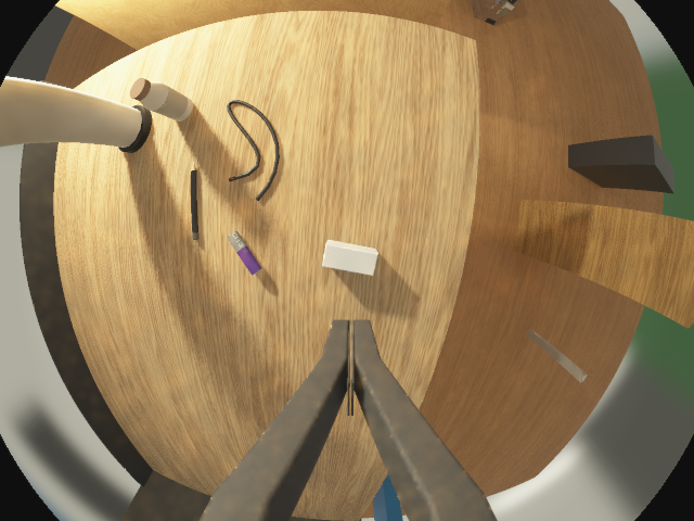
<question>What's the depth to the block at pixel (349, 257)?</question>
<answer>0.298 meters</answer>
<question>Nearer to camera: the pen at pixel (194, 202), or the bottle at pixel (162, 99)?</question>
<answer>The bottle</answer>
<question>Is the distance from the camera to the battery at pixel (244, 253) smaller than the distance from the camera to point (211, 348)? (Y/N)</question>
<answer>Y</answer>
